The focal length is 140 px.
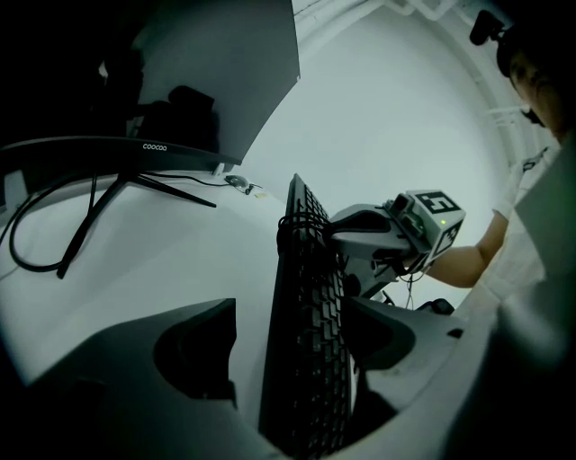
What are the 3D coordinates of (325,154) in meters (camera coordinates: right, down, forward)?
(0.220, -0.468, 0.755)

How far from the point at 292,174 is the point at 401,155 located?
798 mm

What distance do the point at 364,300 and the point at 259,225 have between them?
0.375m

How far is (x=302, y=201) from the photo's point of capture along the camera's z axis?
187 millimetres

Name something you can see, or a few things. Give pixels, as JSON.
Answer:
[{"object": "keyboard", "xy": [307, 341]}]

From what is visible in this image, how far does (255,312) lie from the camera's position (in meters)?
0.184

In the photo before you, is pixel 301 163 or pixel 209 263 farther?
pixel 301 163

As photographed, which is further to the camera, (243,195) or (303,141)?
(303,141)

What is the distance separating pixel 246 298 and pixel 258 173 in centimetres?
78.1

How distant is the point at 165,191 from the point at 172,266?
0.596 ft

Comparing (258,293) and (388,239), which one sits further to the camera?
(258,293)

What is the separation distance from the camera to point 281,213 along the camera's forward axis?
0.653m

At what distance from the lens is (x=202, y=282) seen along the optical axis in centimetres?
16.7

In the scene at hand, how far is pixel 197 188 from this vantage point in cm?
34.2

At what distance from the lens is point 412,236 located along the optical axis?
5.37 inches

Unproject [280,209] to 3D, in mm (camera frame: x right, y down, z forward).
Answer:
(-47, -110, 695)

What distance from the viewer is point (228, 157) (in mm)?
338

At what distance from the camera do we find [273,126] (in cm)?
69.1
